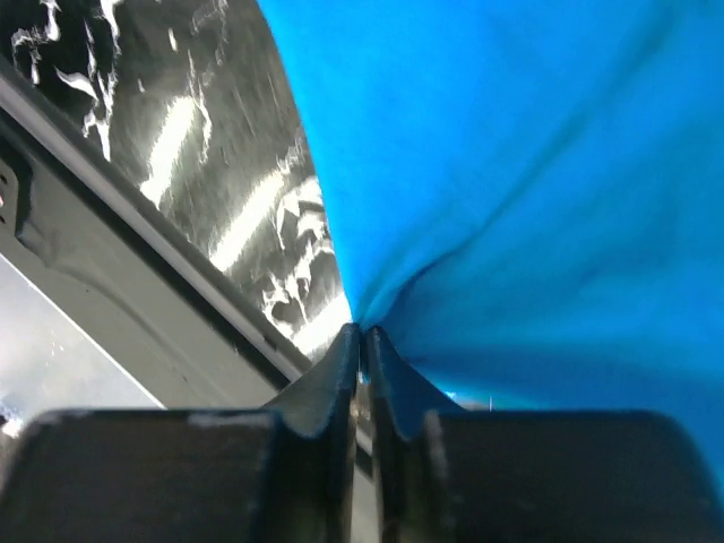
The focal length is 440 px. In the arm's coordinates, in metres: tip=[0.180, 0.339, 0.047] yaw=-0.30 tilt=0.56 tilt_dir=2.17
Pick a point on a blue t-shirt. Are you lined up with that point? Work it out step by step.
Blue t-shirt: at (518, 155)
Where the gripper would land: (369, 323)
Gap right in the picture ≈ 0.038 m
Gap up in the picture ≈ 0.057 m
Picture right, in the arm's axes = (cos(yaw), sin(yaw)) = (cos(-0.30), sin(-0.30)) = (0.955, -0.296)
Picture up, in the arm's axes = (-sin(yaw), cos(yaw)) = (0.296, 0.955)
Move = gap right × picture right + gap up × picture up = 0.038 × (0.955, -0.296) + 0.057 × (0.296, 0.955) = (0.053, 0.043) m
New position = tip + move = (0.180, 0.339) + (0.053, 0.043) = (0.233, 0.382) m
Distance to move = √(0.053² + 0.043²) = 0.068 m
Lined up (within 0.02 m)? 0.068 ≥ 0.02, so no
